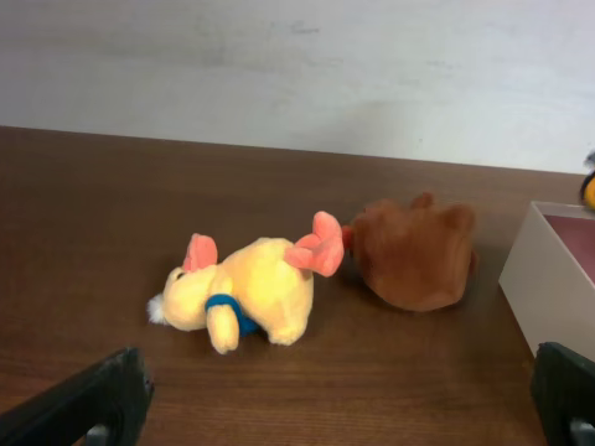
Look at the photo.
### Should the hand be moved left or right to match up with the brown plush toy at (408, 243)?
right

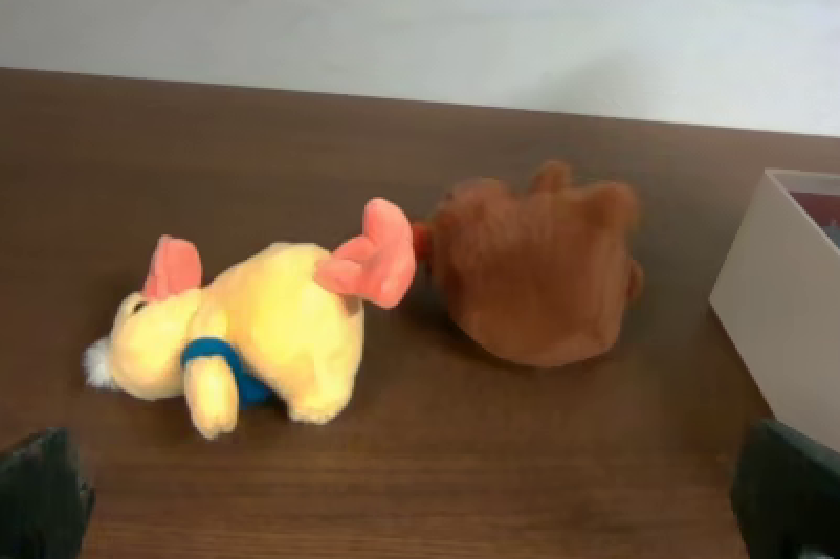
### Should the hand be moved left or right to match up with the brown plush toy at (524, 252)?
right

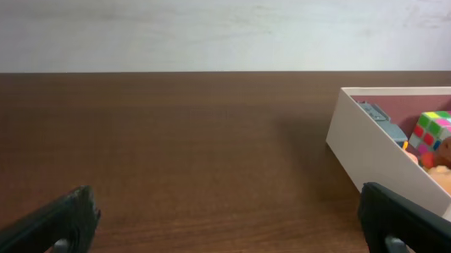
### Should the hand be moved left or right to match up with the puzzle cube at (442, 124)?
right

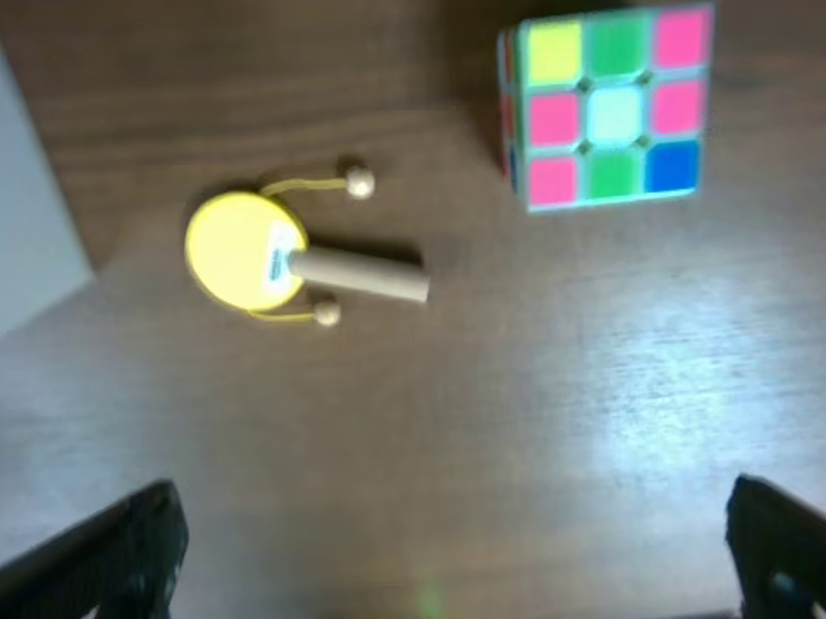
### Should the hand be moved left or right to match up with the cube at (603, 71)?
right

